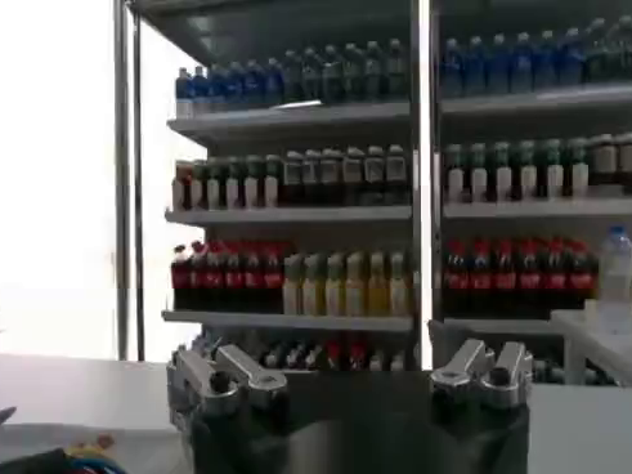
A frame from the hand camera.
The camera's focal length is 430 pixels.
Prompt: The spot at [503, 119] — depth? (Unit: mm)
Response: 1353 millimetres

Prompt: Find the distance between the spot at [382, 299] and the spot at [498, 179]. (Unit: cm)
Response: 52 centimetres

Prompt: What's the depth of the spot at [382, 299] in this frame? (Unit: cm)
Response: 137 centimetres

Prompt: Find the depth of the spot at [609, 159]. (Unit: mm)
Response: 1232 millimetres

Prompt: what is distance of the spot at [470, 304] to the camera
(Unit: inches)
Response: 52 inches

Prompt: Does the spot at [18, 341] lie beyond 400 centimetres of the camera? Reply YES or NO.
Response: NO

